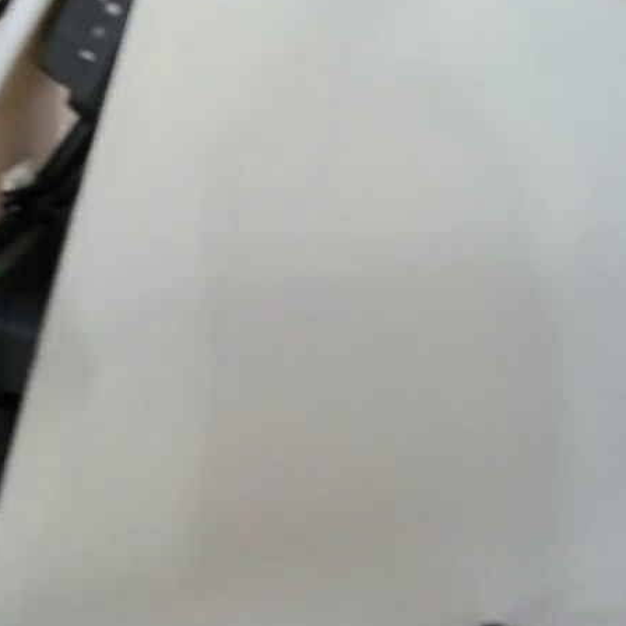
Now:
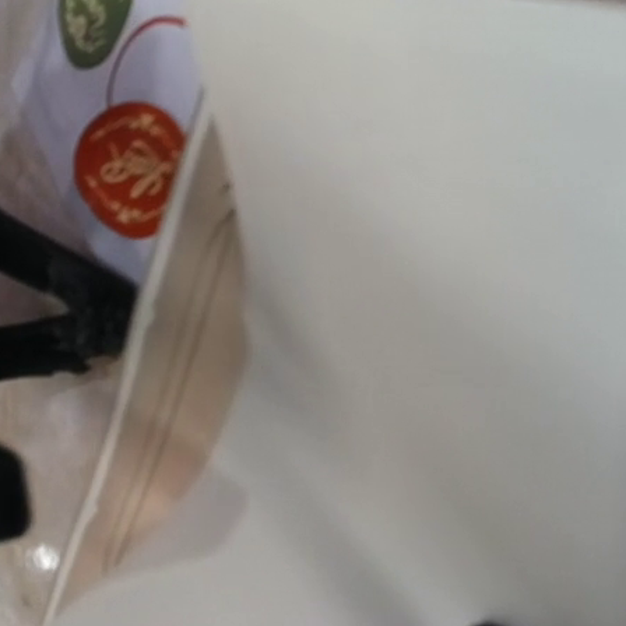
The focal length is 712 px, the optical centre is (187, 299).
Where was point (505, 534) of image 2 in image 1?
out of view
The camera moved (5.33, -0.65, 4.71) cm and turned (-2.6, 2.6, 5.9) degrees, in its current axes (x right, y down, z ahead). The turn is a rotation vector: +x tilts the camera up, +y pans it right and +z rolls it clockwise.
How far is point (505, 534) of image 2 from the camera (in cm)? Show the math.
Same point in image 1: out of view, so can't triangulate
Depth by eye ≈ 9.0 cm
